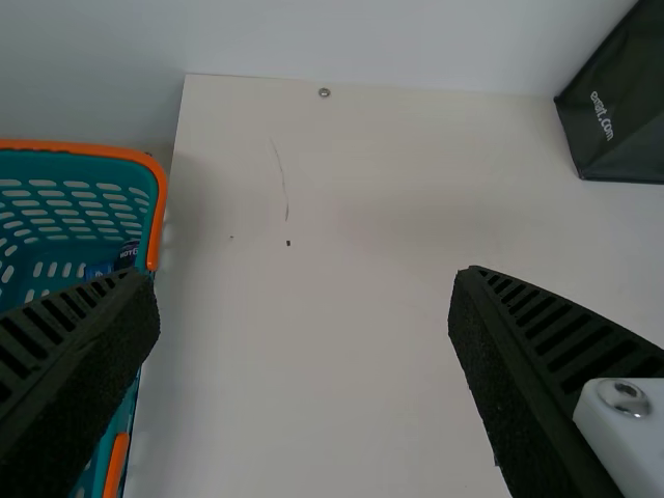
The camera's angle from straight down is 24 degrees.
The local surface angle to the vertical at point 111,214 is 7 degrees.
